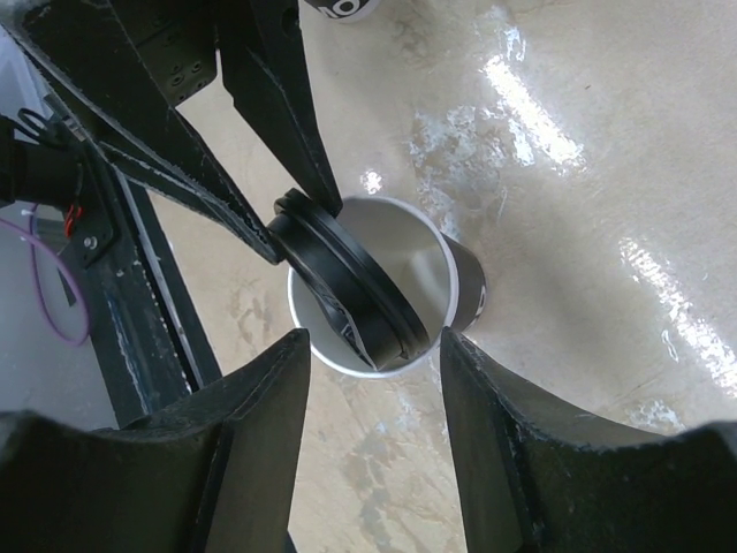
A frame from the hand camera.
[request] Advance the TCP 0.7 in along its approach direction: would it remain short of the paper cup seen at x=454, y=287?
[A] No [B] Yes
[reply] B
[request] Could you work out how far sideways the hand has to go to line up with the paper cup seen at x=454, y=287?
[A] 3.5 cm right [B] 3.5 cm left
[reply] A
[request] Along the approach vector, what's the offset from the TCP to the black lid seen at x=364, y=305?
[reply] 1.6 cm
